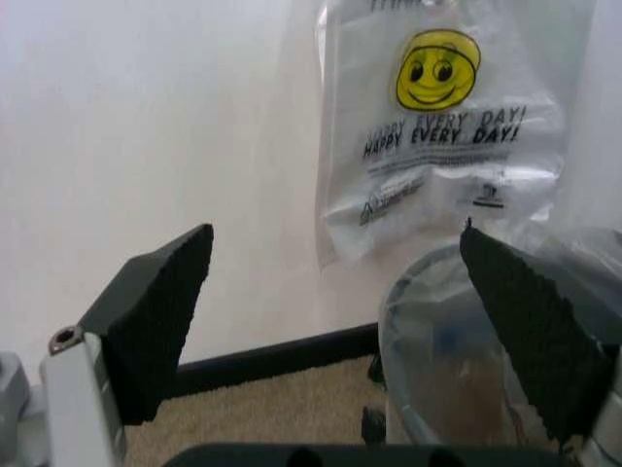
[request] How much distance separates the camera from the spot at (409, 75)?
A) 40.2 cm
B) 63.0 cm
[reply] A
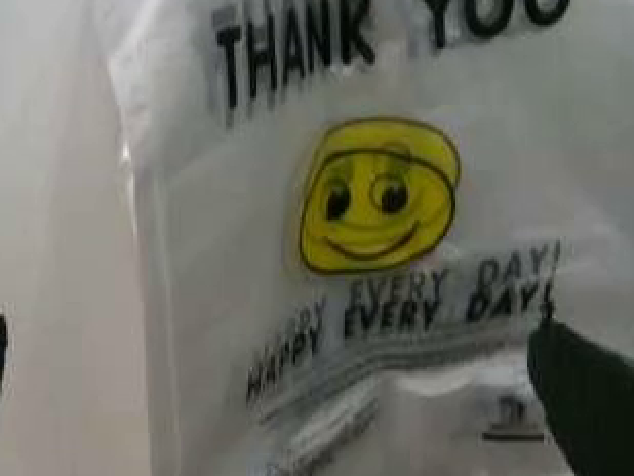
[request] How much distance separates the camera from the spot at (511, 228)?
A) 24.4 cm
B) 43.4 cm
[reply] B
